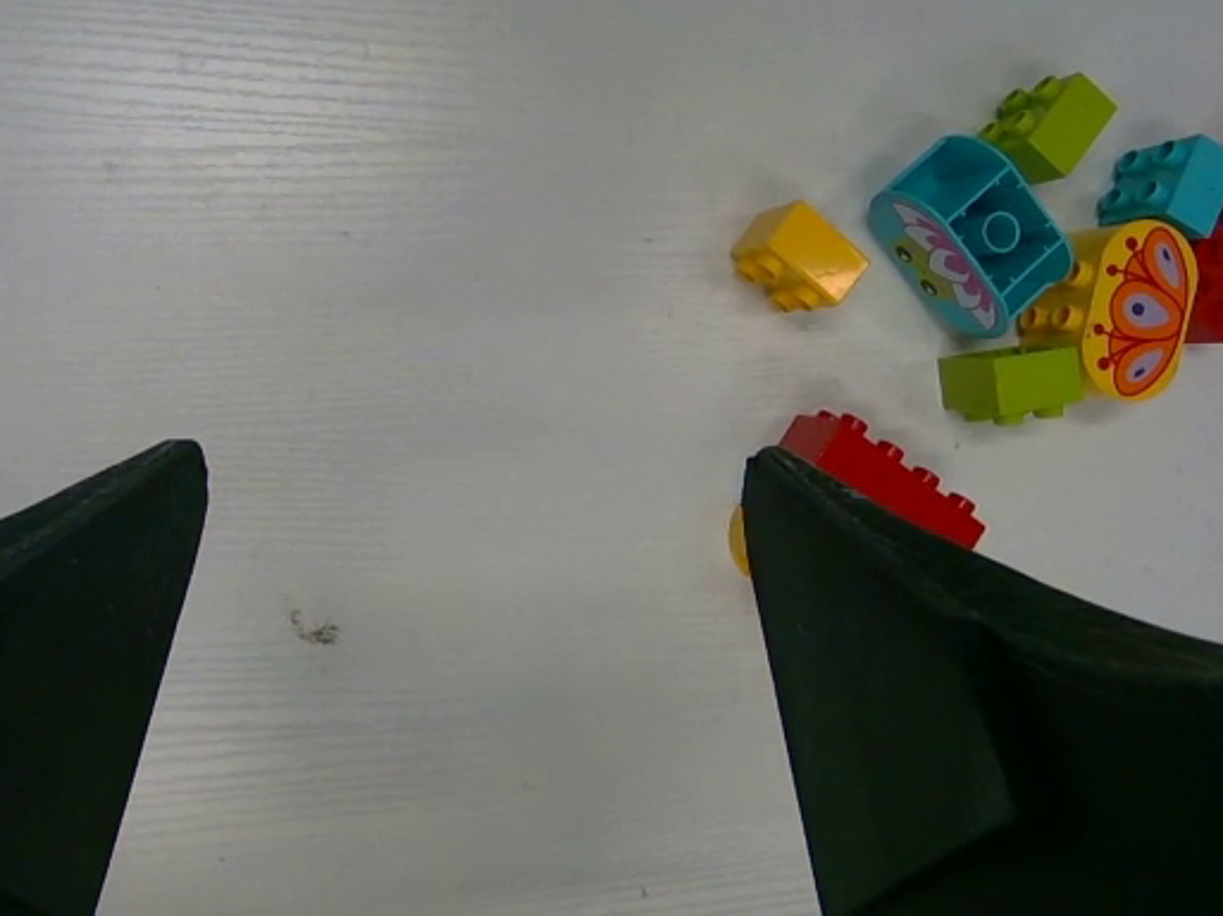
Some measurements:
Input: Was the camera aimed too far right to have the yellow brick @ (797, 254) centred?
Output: No.
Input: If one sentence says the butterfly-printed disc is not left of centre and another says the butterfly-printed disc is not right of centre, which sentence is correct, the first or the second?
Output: The first.
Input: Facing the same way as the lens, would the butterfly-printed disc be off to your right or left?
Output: Right.
